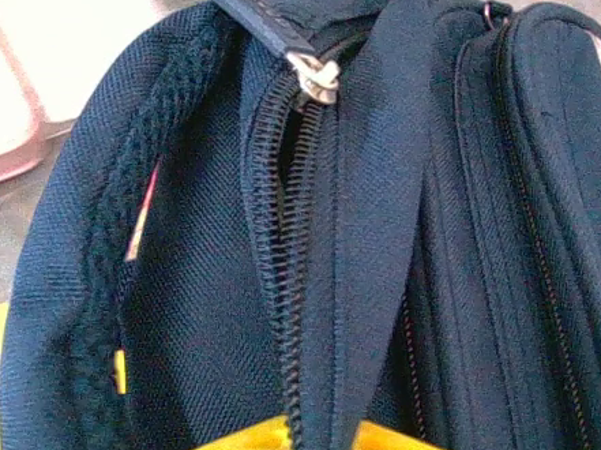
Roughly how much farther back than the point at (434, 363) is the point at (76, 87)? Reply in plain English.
The depth of the point at (76, 87) exceeds that of the point at (434, 363) by 16.7cm.

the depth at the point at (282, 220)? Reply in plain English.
The point at (282, 220) lies at roughly 9.3cm from the camera.

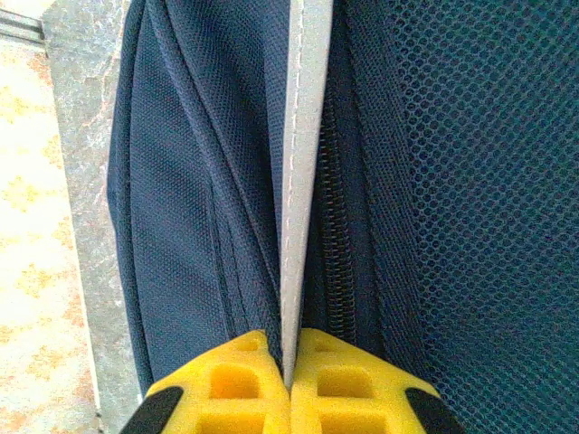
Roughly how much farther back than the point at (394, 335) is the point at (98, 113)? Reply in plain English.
The depth of the point at (98, 113) exceeds that of the point at (394, 335) by 35.3cm.

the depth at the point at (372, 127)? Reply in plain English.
The point at (372, 127) lies at roughly 9.6cm from the camera.

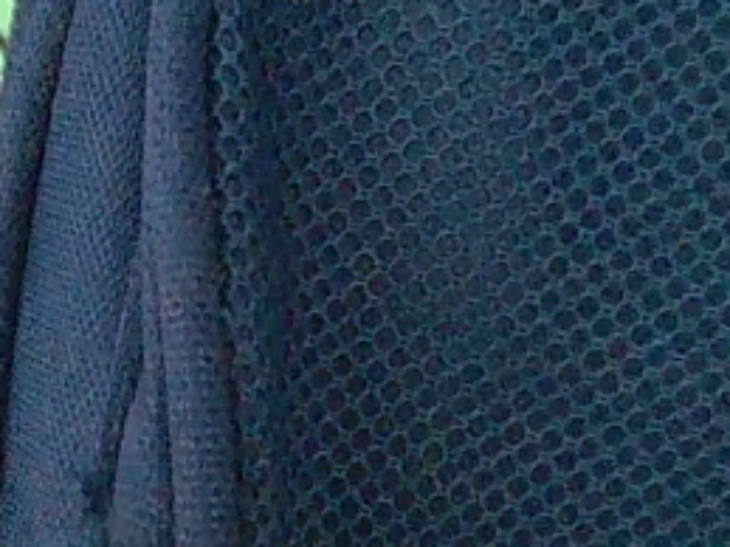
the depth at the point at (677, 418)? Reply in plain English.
The point at (677, 418) lies at roughly 11.2cm from the camera.

